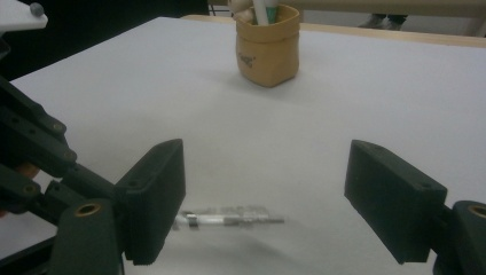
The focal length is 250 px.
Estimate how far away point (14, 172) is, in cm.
13.0
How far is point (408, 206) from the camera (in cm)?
6.8
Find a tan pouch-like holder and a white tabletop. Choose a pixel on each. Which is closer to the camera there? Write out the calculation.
Tan pouch-like holder: at (269, 54), depth ≈ 28.4 cm
White tabletop: at (367, 125), depth ≈ 24.3 cm
Compare the depths: 24.3 < 28.4
Closer to the camera: white tabletop
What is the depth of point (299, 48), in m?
0.393
